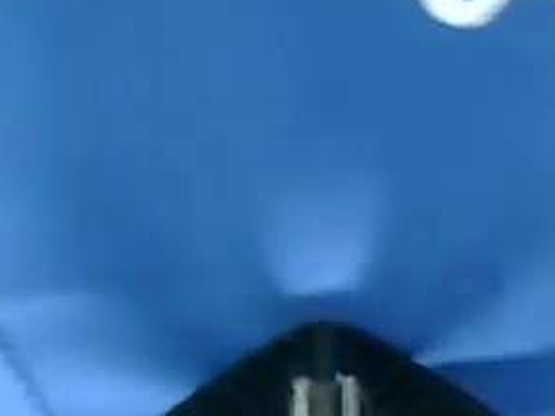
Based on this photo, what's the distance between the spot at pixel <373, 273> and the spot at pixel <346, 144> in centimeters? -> roughly 2.1 centimetres
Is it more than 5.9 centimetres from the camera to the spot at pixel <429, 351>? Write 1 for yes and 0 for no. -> 1
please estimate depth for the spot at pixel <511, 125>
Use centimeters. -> roughly 11.8 centimetres
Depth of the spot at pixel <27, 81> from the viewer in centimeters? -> roughly 11.5 centimetres
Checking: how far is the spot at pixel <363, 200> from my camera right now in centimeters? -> roughly 12.4 centimetres
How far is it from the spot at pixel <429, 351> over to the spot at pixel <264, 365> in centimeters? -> roughly 2.8 centimetres
